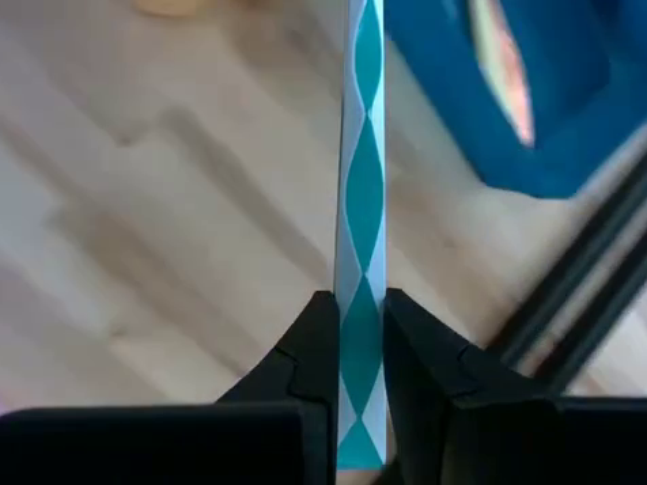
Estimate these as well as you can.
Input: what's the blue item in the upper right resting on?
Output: It's resting on a surface with a light wood-plank look.
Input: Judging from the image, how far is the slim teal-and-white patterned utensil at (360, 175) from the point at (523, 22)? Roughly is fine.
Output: 32 cm
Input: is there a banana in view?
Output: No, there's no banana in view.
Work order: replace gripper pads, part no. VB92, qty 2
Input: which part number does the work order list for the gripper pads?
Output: The work order lists part number VB92.
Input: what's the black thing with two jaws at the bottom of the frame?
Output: It's a gripper.
